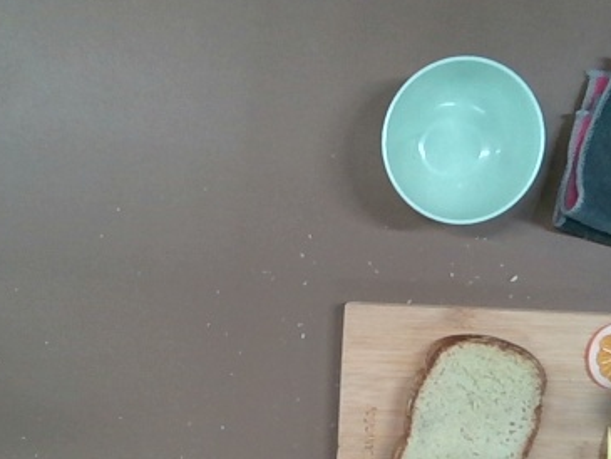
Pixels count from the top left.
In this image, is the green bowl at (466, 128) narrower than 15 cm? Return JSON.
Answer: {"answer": true}
